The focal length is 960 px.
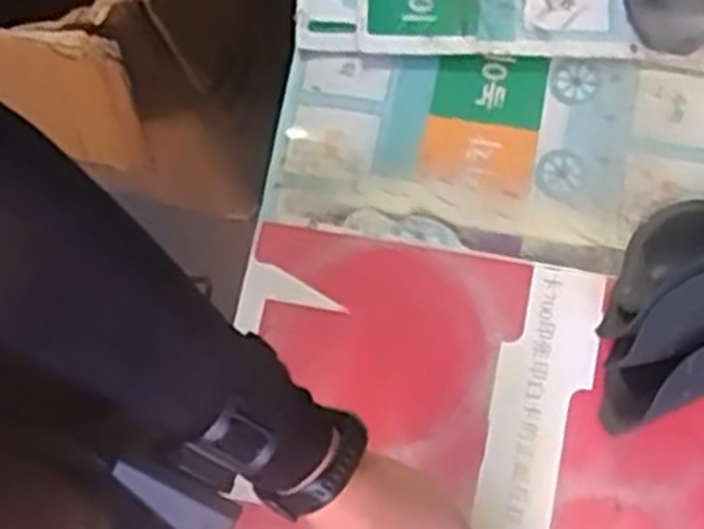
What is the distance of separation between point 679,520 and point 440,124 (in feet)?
1.159

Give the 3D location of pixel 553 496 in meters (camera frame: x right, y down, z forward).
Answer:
(0.144, 0.166, 0.664)

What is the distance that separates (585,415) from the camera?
0.676m

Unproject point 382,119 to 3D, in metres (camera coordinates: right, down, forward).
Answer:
(0.026, -0.112, 0.775)

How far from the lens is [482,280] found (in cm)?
72.0

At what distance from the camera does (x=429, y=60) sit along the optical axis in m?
0.786

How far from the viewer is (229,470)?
0.501 m

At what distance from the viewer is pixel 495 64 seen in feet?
2.553

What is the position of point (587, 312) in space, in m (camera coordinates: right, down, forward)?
(0.177, 0.036, 0.707)

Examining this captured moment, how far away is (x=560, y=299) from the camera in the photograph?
71.2 centimetres

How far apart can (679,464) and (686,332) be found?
0.107 metres

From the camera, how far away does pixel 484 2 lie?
788 millimetres

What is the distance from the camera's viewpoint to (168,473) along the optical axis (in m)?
0.485

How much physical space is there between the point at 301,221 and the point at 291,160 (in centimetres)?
5.1

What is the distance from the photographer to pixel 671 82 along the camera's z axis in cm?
76.7

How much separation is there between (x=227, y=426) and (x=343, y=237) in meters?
0.281

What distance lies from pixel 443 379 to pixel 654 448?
0.528 feet
